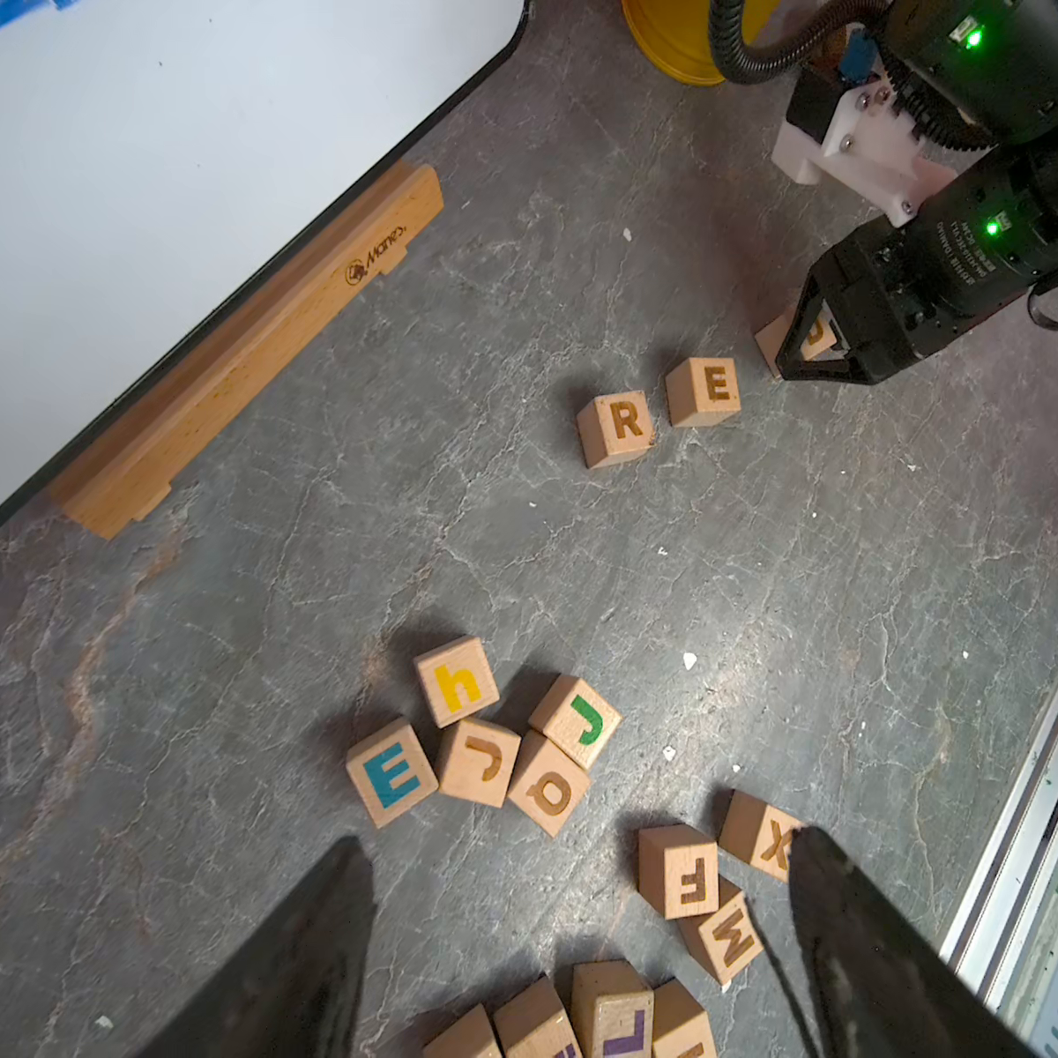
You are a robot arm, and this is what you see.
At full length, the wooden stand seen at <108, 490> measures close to 18.9cm.
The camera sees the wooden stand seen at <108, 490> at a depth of 20.5cm.
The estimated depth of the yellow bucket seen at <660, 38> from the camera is 37.3cm.
